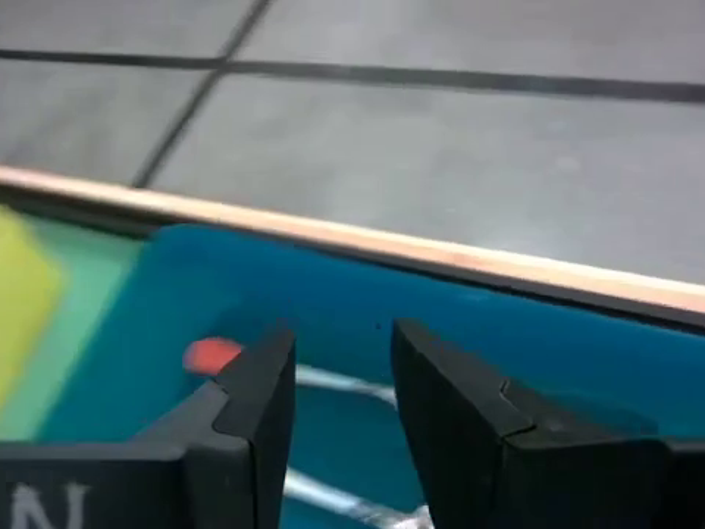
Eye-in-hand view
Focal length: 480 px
Quick one: depth of the blue bin @ [664, 384]?
Answer:
0.186 metres.
Looking at this photo, is point [166, 33] or point [470, 210] farther from where the picture was taken?
Answer:
Point [166, 33].
Which has the lower depth value, point [344, 348] or point [201, 28]?
Answer:
Point [344, 348].
Does point [266, 451] appear closer to the camera than point [344, 419] in this picture? Return a boolean.
Answer:
True
How far into the scene is point [40, 90], counting from the camera?
Answer:
1.986 metres.
How far is it from the blue bin @ [664, 384] over to point [201, 28]?
Answer:
2.171 metres.
